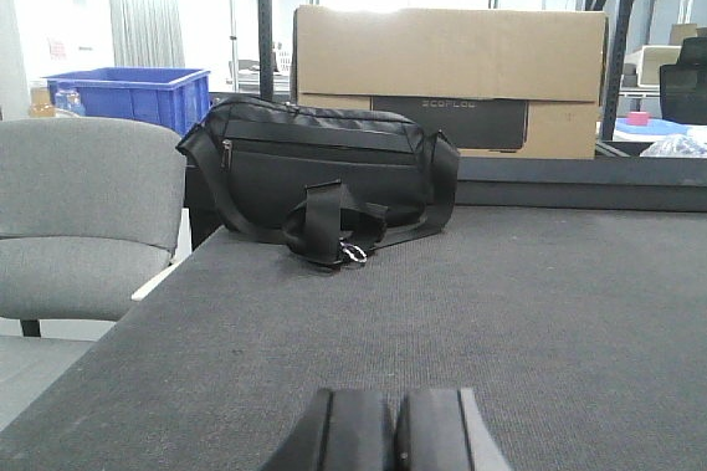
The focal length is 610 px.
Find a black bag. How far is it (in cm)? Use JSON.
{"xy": [338, 194], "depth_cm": 68.1}
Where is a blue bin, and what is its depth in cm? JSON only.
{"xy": [169, 98], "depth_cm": 142.2}
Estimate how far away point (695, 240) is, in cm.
79.1
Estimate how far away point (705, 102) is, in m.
2.909
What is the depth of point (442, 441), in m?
0.090
